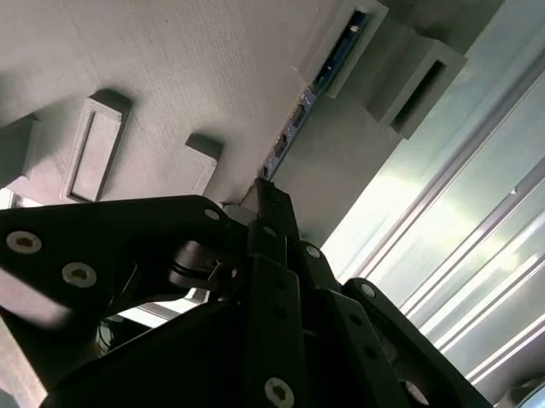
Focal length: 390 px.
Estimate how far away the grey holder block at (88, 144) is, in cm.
16.7
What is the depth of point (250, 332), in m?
0.076
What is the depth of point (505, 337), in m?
0.249
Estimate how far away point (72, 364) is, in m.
0.071
